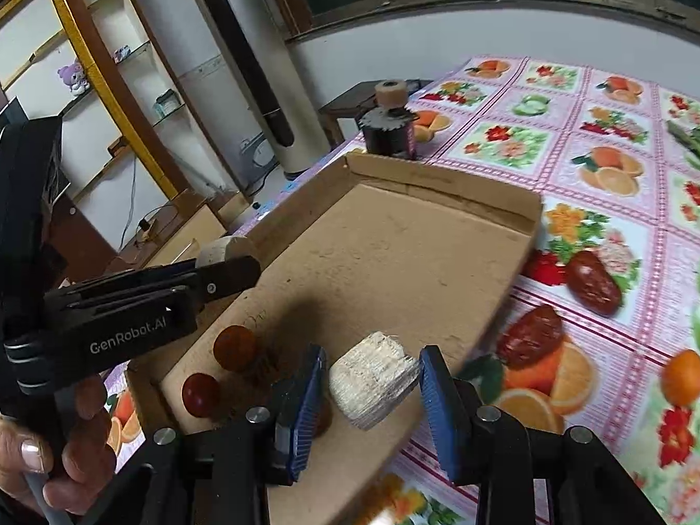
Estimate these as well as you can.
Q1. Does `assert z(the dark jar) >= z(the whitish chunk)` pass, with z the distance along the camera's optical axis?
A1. yes

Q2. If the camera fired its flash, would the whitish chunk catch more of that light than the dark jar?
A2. yes

